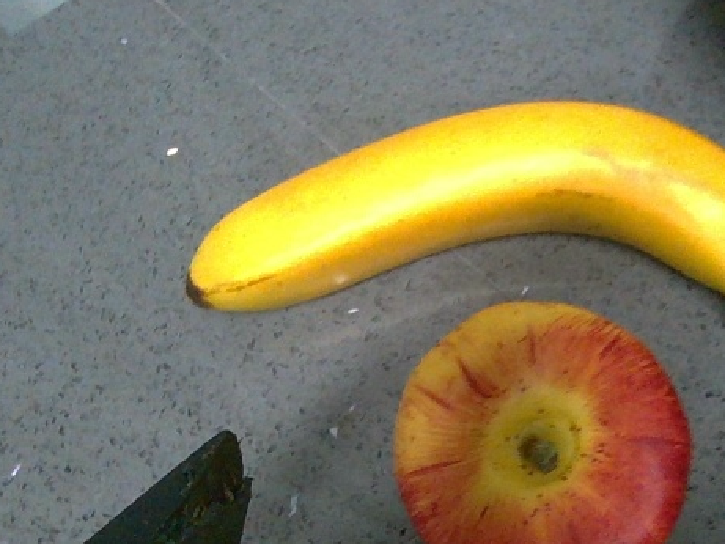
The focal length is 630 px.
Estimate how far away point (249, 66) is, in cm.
27.6
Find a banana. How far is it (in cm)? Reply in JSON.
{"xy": [615, 172], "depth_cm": 18.3}
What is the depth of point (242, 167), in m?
0.25
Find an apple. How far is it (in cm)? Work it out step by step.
Position in the image: (541, 434)
Edges: (395, 452), (691, 452)
Span in the image = 691 - 395 = 296 px
True span ≈ 6.1 cm
Depth = focal length × true span / span in the image = 630 × 6.1 / 296 = 13.0 cm
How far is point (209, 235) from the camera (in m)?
0.20
